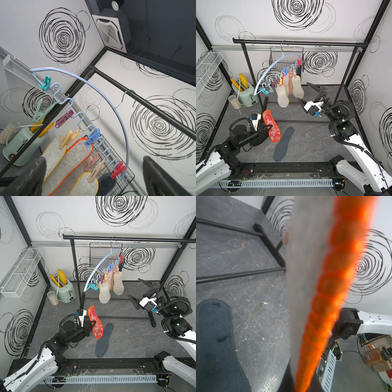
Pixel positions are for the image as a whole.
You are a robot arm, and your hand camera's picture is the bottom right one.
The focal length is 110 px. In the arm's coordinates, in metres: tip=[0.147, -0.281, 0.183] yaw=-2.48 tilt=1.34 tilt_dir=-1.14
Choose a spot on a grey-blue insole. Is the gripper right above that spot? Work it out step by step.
Grey-blue insole: at (215, 340)
Spot straight below the gripper: (227, 383)
Gap right in the picture ≈ -0.048 m
Gap up in the picture ≈ 0.057 m
Picture right, in the arm's axes = (cos(yaw), sin(yaw)) = (cos(-2.48), sin(-2.48)) = (-0.789, -0.614)
Picture up, in the arm's axes = (-sin(yaw), cos(yaw)) = (0.614, -0.789)
Move = gap right * picture right + gap up * picture up = -0.048 * (-0.789, -0.614) + 0.057 * (0.614, -0.789) = (0.073, -0.016) m
New position = tip + move = (0.147, -0.281) + (0.073, -0.016) = (0.220, -0.297) m
Length of the move = sqrt(0.073^2 + (-0.016)^2) = 0.075 m
Lined up (within 0.02 m)? 0.075 >= 0.02, so no
